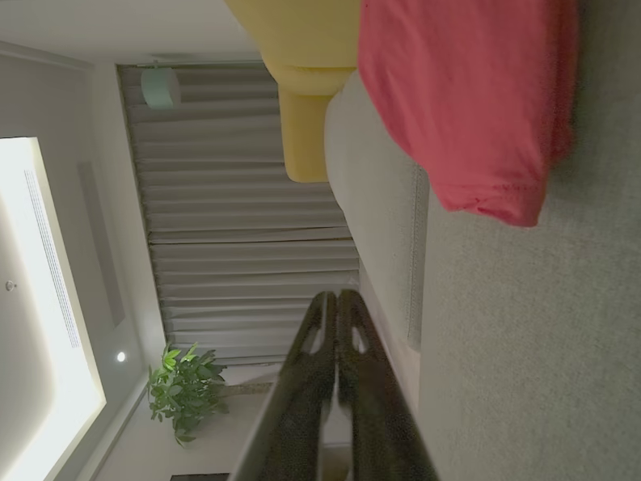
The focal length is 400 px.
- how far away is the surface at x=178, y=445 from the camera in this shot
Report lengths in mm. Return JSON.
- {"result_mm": 3126}
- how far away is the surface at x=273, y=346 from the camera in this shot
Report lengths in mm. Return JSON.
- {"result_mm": 4167}
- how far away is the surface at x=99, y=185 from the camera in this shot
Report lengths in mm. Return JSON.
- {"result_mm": 3534}
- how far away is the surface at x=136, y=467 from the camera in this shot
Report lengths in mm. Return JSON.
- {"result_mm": 2923}
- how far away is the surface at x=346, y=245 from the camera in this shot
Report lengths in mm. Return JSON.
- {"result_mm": 3856}
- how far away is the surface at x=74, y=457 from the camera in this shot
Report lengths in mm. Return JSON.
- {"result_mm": 2880}
